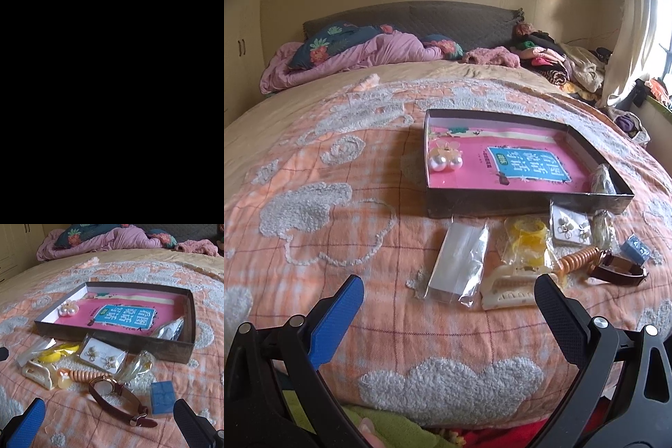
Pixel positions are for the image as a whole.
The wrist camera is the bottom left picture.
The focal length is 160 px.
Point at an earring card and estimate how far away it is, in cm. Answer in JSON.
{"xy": [103, 354], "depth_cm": 24.8}
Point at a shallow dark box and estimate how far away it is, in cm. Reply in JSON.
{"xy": [111, 340], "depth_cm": 25.2}
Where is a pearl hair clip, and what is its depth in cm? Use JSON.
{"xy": [68, 310], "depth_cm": 35.2}
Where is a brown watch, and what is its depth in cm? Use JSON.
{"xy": [113, 396], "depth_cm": 21.0}
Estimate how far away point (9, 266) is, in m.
1.80
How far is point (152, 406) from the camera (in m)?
0.17
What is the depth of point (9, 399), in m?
0.23
